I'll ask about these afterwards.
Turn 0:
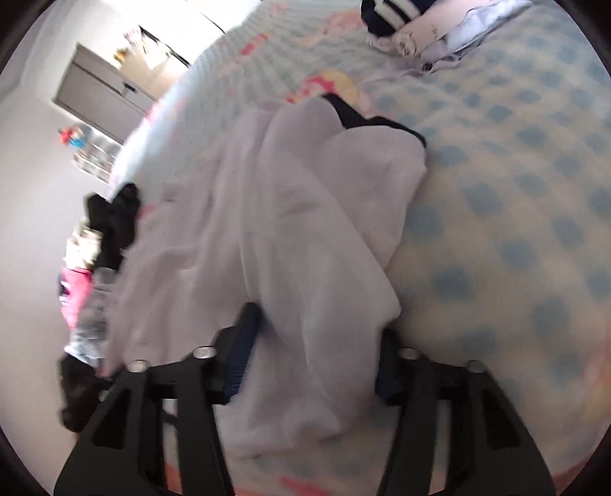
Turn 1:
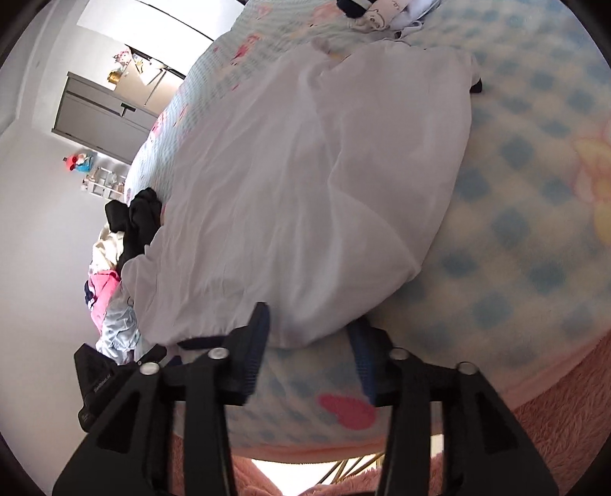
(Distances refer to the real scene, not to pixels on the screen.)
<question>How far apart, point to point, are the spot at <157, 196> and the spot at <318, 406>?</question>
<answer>Approximately 63.5cm.</answer>
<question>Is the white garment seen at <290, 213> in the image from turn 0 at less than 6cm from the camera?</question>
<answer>No.</answer>
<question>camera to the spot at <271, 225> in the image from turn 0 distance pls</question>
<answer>Depth: 10.9cm.</answer>
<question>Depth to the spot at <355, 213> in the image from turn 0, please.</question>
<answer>Somewhere near 11.2cm.</answer>
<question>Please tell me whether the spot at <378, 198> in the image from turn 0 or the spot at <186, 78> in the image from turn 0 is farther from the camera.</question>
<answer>It would be the spot at <186, 78> in the image from turn 0.</answer>
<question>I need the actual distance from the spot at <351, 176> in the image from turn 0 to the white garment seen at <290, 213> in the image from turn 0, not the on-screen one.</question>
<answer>Around 4.0cm, point to point.</answer>
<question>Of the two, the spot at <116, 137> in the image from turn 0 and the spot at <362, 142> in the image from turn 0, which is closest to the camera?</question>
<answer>Pretty sure it's the spot at <362, 142> in the image from turn 0.</answer>
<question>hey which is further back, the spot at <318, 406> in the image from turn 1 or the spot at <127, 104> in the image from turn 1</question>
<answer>The spot at <127, 104> in the image from turn 1 is the more distant one.</answer>
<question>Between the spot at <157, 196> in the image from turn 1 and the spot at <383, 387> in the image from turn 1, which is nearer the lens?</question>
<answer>The closer one is the spot at <383, 387> in the image from turn 1.</answer>
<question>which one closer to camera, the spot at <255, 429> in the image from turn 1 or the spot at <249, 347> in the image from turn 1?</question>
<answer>The spot at <249, 347> in the image from turn 1, it seems.</answer>
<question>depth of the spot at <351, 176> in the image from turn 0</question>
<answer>The camera is 11.7cm from the spot at <351, 176> in the image from turn 0.</answer>
